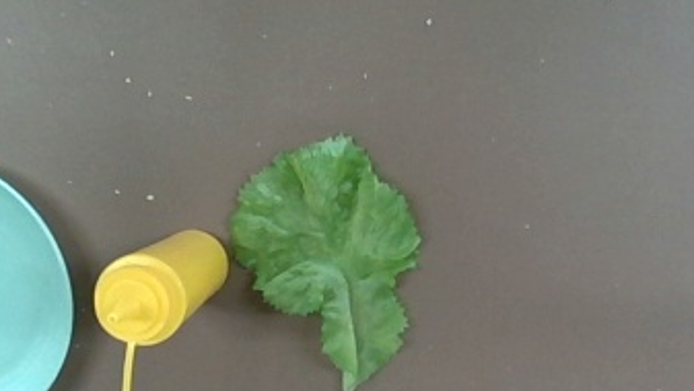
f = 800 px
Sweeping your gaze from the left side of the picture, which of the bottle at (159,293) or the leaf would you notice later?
The leaf
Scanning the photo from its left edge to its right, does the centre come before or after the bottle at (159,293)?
After
